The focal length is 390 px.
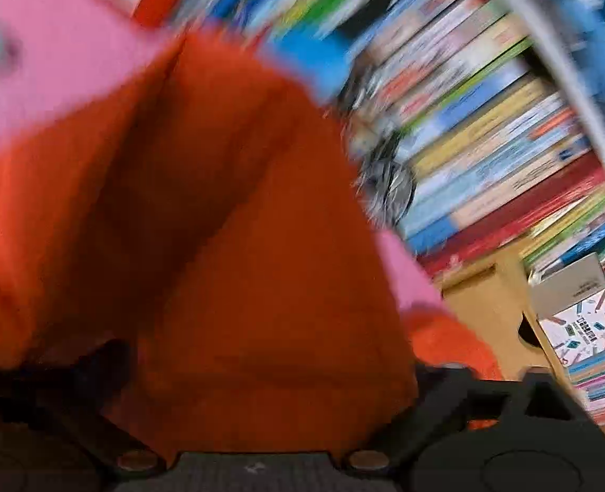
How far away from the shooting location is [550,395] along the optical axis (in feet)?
0.255

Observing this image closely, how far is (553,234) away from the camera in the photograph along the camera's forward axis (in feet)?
1.251

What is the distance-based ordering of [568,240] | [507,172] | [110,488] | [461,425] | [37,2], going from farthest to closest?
1. [568,240]
2. [507,172]
3. [37,2]
4. [461,425]
5. [110,488]

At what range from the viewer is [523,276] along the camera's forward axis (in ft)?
1.358

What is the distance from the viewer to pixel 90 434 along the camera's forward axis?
6.1 cm

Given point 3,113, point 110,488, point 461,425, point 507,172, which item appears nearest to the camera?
point 110,488

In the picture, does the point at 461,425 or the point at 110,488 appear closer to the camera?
the point at 110,488

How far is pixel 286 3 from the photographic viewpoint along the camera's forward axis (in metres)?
0.258

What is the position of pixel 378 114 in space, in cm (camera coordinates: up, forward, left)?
(11.5, 33.0, -6.9)

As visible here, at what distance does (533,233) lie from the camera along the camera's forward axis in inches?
15.30

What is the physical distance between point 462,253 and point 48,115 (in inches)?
14.14

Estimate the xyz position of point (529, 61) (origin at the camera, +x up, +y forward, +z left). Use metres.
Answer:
(0.152, 0.264, -0.194)

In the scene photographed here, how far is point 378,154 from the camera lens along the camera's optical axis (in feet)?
1.153

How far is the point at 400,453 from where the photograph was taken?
0.063m

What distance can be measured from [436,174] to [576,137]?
0.144 m

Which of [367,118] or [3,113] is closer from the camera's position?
[3,113]

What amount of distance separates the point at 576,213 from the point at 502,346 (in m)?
0.173

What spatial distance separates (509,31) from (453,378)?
0.288 metres

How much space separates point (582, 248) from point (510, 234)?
142 millimetres

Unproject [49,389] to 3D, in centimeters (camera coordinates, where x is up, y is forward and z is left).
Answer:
(-3.3, 7.3, 5.7)

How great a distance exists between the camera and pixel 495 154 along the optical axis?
1.068 feet

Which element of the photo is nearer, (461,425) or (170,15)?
(461,425)

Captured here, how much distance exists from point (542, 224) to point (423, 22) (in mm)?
253
